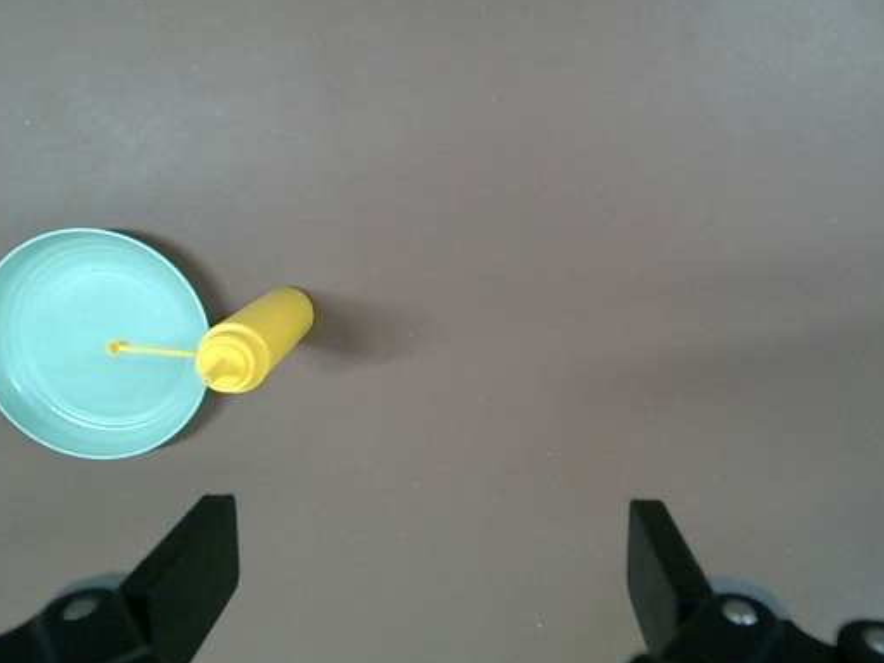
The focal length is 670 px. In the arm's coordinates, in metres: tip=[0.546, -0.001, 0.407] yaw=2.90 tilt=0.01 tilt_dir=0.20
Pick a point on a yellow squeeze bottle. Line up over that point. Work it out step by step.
Yellow squeeze bottle: pixel (246, 344)
Spot straight below the gripper: (469, 284)
Gap right in the image ≈ -0.139 m
Gap up in the image ≈ -0.017 m
Image right, in the arm's axes = (cos(yaw), sin(yaw)) = (cos(2.90), sin(2.90)) = (-0.971, 0.239)
Image up, in the arm's axes = (-sin(yaw), cos(yaw)) = (-0.239, -0.971)
Move = gap right · image right + gap up · image up = -0.139 · (-0.971, 0.239) + (-0.017) · (-0.239, -0.971) = (0.139, -0.017) m
New position = tip + move = (0.546, -0.001) + (0.139, -0.017) = (0.685, -0.018) m
Length of the move = √(0.139² + (-0.017)²) = 0.140 m
Lined up before moving (within 0.02 m)? 0.140 ≥ 0.02, so no
